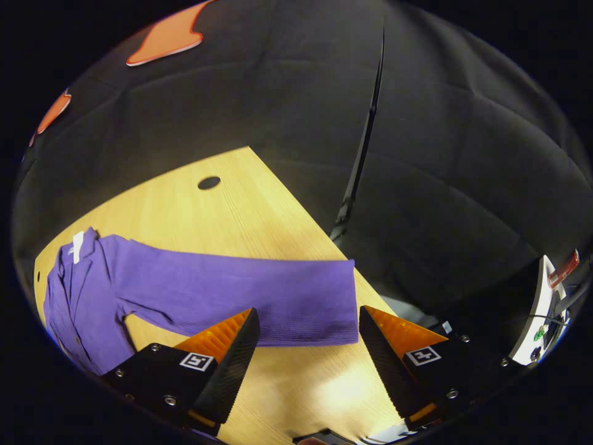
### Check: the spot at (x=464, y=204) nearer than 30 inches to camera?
yes

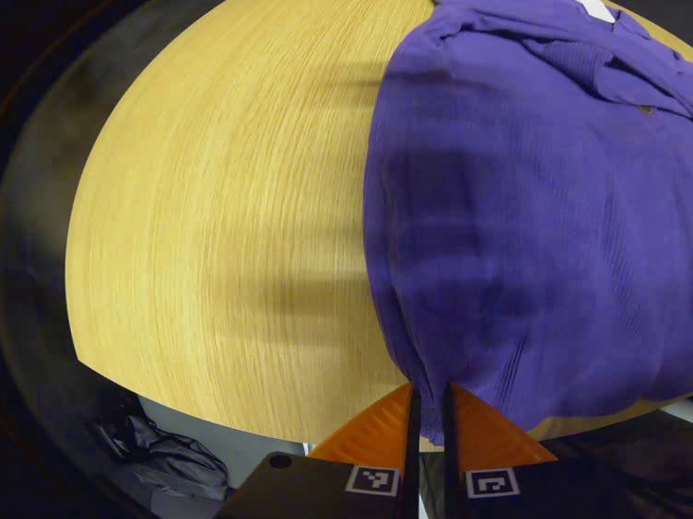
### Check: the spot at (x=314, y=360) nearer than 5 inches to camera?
no

